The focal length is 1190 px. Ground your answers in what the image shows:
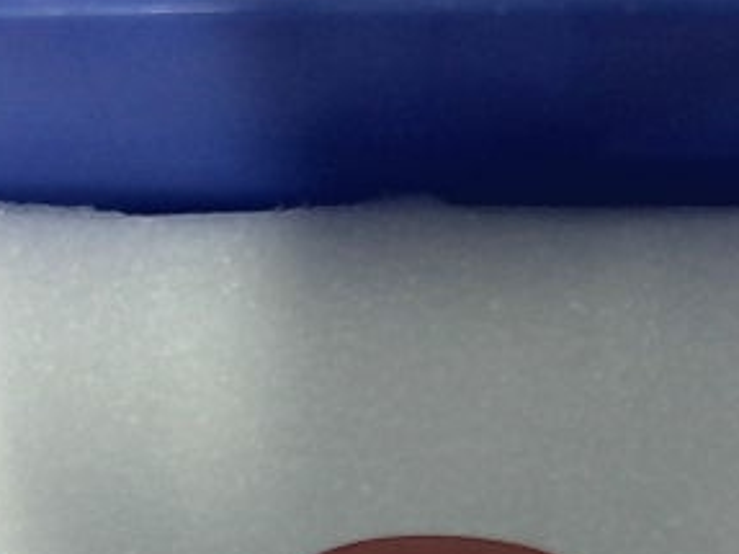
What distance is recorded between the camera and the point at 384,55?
151 mm

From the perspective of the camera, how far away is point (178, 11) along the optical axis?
143 millimetres

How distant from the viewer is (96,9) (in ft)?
0.466

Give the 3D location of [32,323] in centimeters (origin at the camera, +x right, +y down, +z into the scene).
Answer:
(-5.1, 0.7, 17.9)

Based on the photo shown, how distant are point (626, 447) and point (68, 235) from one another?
90 millimetres

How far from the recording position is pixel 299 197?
183mm

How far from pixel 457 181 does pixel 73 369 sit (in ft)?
0.211

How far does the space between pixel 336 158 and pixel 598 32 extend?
43 mm

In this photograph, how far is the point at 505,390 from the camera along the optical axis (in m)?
0.181

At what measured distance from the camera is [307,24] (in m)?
0.145

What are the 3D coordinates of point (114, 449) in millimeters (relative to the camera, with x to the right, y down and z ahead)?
(-39, 26, 180)

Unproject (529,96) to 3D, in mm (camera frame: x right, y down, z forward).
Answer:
(21, -23, 160)

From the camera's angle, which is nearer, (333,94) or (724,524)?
(333,94)

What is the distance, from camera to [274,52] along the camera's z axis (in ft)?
0.494

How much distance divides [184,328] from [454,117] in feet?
0.169

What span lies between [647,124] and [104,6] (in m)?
0.074

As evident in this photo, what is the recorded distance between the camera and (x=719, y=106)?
0.535 ft

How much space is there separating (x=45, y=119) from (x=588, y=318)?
8.4 centimetres

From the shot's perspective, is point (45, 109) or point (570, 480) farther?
point (570, 480)

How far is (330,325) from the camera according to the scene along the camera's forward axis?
0.593 ft
